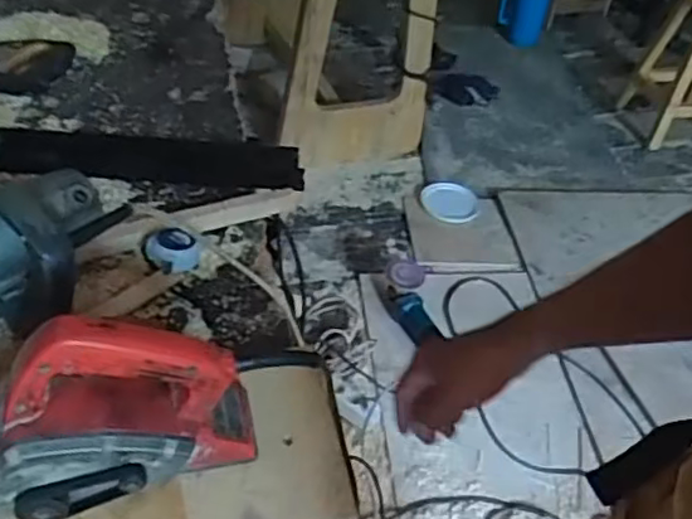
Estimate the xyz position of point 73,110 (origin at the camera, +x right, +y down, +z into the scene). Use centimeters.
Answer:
(-38.4, -21.0, 103.9)

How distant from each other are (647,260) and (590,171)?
2009mm

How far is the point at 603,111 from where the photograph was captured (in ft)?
8.71

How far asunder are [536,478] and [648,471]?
1140mm

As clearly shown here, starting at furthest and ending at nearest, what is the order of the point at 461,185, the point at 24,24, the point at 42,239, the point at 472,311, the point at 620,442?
the point at 461,185, the point at 472,311, the point at 620,442, the point at 24,24, the point at 42,239

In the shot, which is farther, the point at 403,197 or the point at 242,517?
the point at 403,197

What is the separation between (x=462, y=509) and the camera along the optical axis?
4.935 feet

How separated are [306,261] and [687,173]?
134.1cm

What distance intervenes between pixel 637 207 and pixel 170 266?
184.4cm

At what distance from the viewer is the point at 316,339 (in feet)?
5.75

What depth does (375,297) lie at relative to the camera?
72.86 inches

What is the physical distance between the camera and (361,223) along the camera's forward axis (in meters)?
2.16

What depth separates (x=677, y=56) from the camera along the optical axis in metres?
2.65

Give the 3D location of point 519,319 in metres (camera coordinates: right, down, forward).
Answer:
(0.136, 0.047, 0.578)

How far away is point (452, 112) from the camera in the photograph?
2587mm

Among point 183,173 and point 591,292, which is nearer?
point 591,292

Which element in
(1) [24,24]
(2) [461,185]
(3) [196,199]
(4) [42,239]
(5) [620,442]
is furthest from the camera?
(2) [461,185]

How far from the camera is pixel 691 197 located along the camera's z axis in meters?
2.31

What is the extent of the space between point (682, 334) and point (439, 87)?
7.229 feet

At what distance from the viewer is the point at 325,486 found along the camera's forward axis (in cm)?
63.3

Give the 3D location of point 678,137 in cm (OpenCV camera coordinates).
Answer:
(113.3, -41.3, 250.6)

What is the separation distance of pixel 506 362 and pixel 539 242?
162.0 centimetres

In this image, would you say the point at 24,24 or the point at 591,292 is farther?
the point at 24,24
